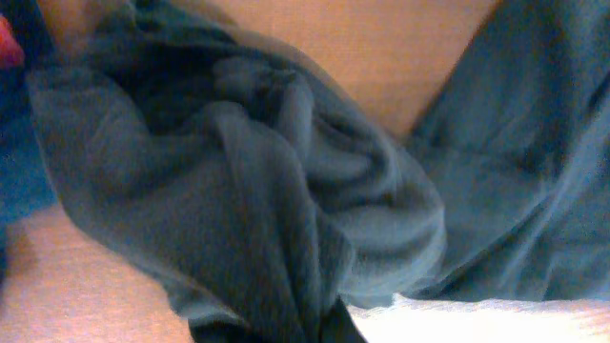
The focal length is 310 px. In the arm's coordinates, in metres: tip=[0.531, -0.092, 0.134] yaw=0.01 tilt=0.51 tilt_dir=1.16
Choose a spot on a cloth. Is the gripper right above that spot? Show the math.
Cloth: pixel (227, 172)
Where the gripper would land: (262, 218)
Gap right in the image ≈ -0.024 m
Gap up in the image ≈ 0.033 m
Image right, in the arm's axes = (cos(yaw), sin(yaw)) = (cos(0.01), sin(0.01)) = (1.000, 0.010)
Image up, in the arm's axes = (-sin(yaw), cos(yaw)) = (-0.010, 1.000)
Move = gap right * image right + gap up * image up = -0.024 * (1.000, 0.010) + 0.033 * (-0.010, 1.000) = (-0.024, 0.033) m
Goal = tip + move = (0.531, -0.092) + (-0.024, 0.033) = (0.507, -0.059) m
Length of the move = sqrt((-0.024)^2 + 0.033^2) = 0.041 m
Lined up (within 0.02 m)? 0.041 >= 0.02, so no
